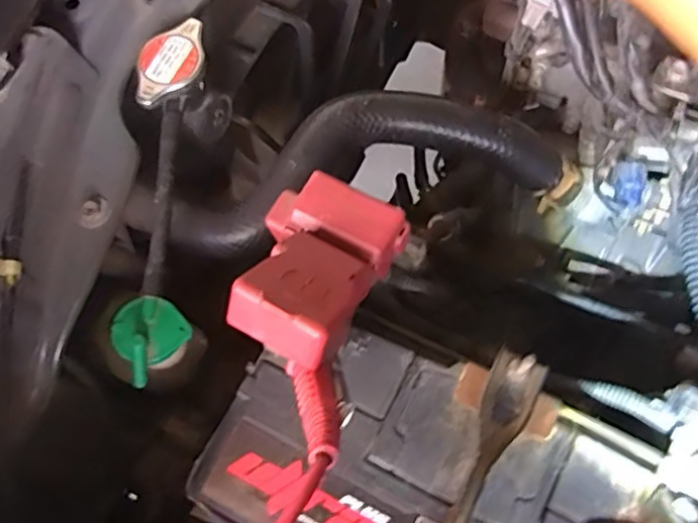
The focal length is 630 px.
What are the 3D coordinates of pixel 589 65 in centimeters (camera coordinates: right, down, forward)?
(15.6, -12.8, 39.8)

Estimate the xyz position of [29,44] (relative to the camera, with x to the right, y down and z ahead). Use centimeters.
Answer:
(-18.2, -12.4, 36.8)

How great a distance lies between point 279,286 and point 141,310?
0.15m

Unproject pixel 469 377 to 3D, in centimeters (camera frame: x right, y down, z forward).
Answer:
(6.1, 5.9, 31.6)

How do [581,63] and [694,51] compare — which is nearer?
[694,51]

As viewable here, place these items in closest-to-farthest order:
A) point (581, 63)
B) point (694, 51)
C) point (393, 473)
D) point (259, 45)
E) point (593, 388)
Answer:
point (694, 51) < point (393, 473) < point (593, 388) < point (581, 63) < point (259, 45)

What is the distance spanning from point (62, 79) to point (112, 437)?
25.6 cm

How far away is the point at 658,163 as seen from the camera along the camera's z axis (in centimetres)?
43.5

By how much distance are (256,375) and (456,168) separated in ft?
0.95

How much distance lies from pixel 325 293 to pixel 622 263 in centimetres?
43.7

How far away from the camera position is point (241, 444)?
316mm

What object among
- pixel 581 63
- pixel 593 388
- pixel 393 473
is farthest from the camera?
pixel 581 63

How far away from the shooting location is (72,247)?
384mm

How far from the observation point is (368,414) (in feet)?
1.04

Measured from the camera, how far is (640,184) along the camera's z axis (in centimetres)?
42.3

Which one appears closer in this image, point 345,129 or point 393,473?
point 393,473

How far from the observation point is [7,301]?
343 mm

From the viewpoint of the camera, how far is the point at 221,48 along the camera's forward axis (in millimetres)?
515

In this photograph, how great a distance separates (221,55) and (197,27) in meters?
0.11

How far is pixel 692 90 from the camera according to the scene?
0.41 metres

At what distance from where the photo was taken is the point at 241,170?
62.4 cm

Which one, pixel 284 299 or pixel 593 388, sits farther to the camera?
pixel 593 388

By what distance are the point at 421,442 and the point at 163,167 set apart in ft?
0.75
